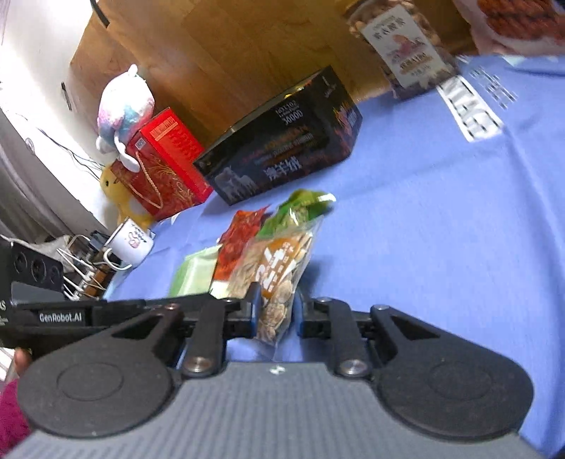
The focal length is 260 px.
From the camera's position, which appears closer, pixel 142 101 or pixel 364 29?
pixel 364 29

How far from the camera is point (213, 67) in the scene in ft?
1.317

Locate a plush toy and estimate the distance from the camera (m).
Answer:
(124, 106), 0.395 m

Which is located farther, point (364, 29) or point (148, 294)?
point (148, 294)

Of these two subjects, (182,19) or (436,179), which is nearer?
(436,179)

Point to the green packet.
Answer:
(194, 272)

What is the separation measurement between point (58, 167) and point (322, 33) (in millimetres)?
868

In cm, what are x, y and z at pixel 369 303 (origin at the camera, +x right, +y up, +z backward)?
(4.5, -3.8, -11.5)

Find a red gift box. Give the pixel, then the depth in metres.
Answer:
(162, 170), 0.467 metres

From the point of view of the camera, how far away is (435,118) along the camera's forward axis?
7.17 inches

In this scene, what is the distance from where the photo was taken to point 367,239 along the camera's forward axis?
0.145 metres

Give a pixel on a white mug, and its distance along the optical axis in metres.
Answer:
(132, 242), 0.488 metres

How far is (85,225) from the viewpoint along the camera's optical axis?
77.7 cm

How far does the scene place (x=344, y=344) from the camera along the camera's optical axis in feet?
0.207

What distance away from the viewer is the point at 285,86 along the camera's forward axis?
1.294 ft

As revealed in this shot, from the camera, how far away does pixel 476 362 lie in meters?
0.046

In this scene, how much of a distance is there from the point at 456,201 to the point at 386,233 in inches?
1.75

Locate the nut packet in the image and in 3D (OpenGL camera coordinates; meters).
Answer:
(279,282), at (0.002, -0.029, -0.127)

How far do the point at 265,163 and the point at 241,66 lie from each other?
9.32 inches

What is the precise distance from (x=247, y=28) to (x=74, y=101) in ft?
2.042

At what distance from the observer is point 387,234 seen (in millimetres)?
136

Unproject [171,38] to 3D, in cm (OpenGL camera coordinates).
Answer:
(-19.1, 34.4, -36.8)
